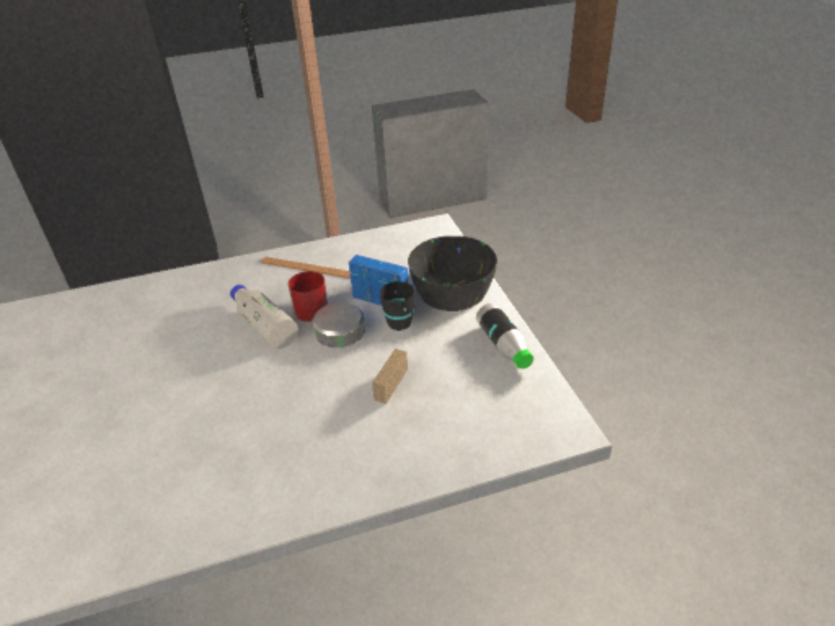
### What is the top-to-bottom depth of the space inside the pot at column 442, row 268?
6 centimeters.

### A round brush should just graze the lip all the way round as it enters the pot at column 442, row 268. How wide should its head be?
15 centimeters.

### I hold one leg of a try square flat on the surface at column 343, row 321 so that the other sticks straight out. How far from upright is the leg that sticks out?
1°.

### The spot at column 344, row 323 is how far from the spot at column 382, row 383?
16 centimeters.

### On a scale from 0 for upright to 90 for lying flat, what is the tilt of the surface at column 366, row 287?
0°.

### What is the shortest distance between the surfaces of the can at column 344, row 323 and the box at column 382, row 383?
9 centimeters.

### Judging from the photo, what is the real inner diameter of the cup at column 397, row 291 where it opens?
6 centimeters.

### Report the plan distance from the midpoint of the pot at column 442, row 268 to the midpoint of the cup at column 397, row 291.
13 centimeters.

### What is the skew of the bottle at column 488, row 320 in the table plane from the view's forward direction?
20°.

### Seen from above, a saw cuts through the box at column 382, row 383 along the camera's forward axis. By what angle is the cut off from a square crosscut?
67°.

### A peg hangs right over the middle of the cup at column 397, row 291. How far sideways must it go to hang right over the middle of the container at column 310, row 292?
16 centimeters.

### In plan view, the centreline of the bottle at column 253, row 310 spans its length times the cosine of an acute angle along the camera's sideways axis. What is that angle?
50°.

